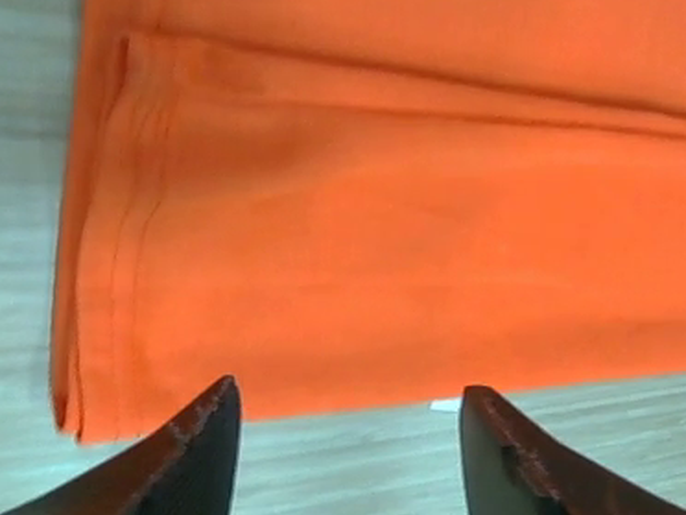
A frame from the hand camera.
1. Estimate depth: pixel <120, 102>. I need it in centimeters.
17.1 centimeters
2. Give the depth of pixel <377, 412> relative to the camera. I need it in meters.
0.264 meters
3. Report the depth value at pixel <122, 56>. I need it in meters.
0.169 meters
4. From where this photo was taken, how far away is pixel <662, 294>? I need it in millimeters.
300 millimeters
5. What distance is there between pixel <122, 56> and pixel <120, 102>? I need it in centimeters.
1.0 centimeters
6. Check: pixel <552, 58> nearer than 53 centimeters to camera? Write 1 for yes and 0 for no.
1
